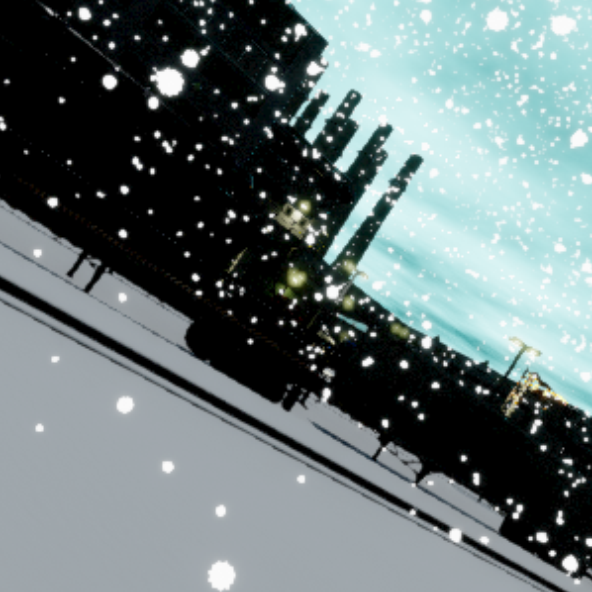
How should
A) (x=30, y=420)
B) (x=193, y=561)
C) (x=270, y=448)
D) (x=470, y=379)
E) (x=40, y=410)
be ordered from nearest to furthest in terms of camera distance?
(x=193, y=561)
(x=30, y=420)
(x=40, y=410)
(x=270, y=448)
(x=470, y=379)

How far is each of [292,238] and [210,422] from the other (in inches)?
1537

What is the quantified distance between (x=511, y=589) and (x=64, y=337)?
12.3m

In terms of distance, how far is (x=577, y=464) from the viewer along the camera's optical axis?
258 ft

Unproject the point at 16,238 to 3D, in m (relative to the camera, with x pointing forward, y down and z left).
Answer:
(16.60, -1.58, 7.57)

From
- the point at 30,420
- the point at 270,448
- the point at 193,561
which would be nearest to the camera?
the point at 193,561

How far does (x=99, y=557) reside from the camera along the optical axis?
4.72 meters

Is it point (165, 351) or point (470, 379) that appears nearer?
point (165, 351)

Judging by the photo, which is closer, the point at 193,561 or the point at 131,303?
the point at 193,561

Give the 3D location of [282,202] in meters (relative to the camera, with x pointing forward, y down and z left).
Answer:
(52.04, -7.83, 1.28)

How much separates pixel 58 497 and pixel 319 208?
49.8 meters

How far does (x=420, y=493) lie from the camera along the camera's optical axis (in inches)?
752

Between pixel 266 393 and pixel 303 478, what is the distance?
673 cm

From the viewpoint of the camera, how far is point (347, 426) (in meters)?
27.3

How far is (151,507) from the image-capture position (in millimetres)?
6130

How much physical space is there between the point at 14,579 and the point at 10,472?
1294mm

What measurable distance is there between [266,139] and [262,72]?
18.2 m

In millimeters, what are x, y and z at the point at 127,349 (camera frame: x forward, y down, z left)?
(11038, 911, 2983)

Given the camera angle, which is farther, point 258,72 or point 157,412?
point 258,72

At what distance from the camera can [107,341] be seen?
1081 cm

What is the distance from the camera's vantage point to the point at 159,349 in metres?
12.9

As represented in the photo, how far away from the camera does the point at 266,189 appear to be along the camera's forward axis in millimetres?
50954

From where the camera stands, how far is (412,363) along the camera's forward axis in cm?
2049
